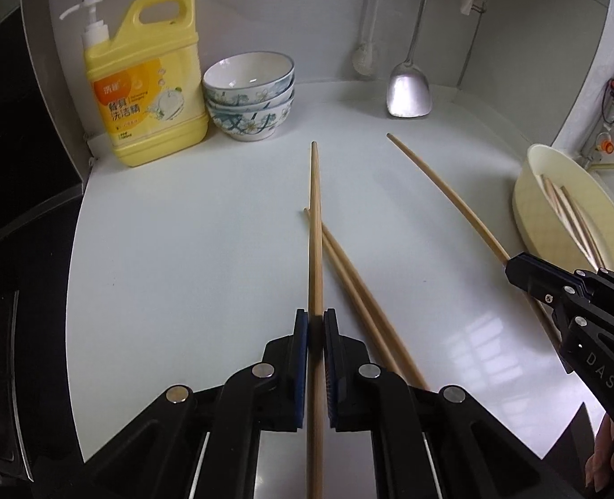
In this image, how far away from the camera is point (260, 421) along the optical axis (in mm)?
63

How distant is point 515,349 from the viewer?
20.0cm

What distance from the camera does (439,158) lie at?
1.184ft

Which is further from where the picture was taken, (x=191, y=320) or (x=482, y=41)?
(x=482, y=41)

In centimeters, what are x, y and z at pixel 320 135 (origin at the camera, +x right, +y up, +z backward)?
(1.9, 16.1, -36.6)

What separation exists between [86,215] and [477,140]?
64.5cm

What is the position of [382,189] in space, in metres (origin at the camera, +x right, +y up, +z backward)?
(0.088, 0.071, -0.309)

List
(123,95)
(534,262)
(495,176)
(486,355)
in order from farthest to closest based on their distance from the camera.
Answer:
(495,176), (123,95), (486,355), (534,262)

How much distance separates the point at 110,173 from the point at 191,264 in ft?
0.739

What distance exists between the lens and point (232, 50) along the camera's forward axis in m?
0.310

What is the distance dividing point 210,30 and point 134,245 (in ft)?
0.985

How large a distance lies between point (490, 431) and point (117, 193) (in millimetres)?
398

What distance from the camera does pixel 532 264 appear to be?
11.9 cm

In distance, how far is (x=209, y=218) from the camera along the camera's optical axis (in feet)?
0.890

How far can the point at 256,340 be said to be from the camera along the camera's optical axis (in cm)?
20.4

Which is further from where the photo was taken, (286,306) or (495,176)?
(495,176)

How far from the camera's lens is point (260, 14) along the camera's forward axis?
277 mm

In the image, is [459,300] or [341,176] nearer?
[459,300]

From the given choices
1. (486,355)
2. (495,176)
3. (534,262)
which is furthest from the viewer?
(495,176)

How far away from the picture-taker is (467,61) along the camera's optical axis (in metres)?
0.436

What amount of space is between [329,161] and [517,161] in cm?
39.1

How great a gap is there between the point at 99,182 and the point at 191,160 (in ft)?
0.483

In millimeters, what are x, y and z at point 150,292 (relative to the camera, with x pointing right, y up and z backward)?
(-143, -39, -219)
